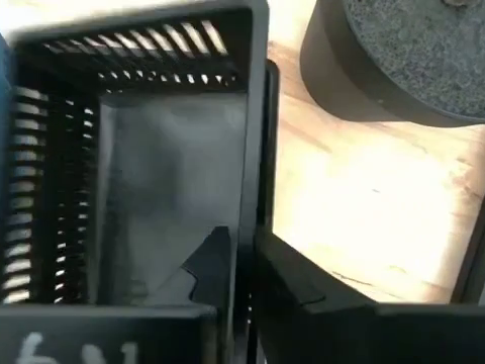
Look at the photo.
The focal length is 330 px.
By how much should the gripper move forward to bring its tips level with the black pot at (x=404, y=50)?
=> 4.9 cm.
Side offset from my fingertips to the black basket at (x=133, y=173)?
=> 5.1 cm left.
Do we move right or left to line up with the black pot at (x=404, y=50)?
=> Right.
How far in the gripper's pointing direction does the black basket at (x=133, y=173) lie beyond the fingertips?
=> 7.8 cm.
